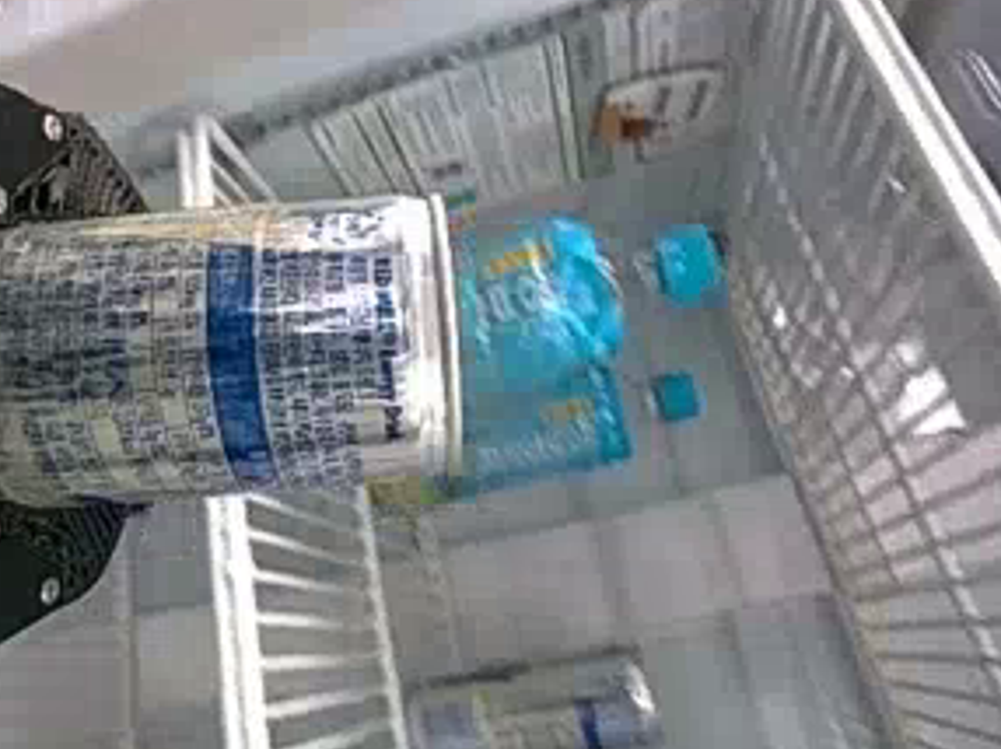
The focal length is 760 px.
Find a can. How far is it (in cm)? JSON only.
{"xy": [211, 351], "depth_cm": 12.3}
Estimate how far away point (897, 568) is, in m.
0.42
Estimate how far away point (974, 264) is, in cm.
24.4
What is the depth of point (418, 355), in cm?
12.4
